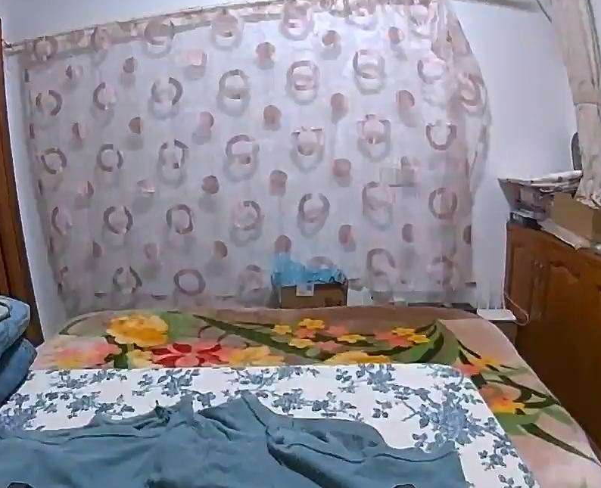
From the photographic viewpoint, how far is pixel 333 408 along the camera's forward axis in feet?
1.147

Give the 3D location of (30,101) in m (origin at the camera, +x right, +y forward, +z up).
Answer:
(-1.299, 2.104, 0.818)

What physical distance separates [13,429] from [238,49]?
6.737 feet

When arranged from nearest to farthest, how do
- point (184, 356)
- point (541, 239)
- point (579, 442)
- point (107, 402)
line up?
point (107, 402) → point (579, 442) → point (184, 356) → point (541, 239)

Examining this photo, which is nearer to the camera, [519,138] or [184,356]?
[184,356]

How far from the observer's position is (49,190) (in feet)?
7.126

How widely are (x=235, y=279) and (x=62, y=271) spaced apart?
913 mm

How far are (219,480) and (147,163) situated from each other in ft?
6.766

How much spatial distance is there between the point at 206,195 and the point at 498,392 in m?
1.569

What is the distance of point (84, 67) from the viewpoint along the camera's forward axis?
81.95 inches

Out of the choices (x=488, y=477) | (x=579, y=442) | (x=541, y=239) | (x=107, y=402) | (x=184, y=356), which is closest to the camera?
(x=488, y=477)

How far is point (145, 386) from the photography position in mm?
395

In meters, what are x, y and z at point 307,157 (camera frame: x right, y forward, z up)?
(0.041, 2.118, 0.388)

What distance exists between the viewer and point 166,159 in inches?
83.86

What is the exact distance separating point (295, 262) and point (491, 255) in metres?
0.911

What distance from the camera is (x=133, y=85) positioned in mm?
2093

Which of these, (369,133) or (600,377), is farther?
(369,133)

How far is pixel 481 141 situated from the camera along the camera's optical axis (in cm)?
204.6

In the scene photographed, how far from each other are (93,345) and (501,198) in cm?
179.9

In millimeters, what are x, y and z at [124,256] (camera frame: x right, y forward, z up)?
(-836, 2191, -41)

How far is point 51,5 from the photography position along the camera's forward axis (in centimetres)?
204.4

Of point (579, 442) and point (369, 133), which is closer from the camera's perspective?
point (579, 442)

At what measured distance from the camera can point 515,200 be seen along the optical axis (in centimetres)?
207.4
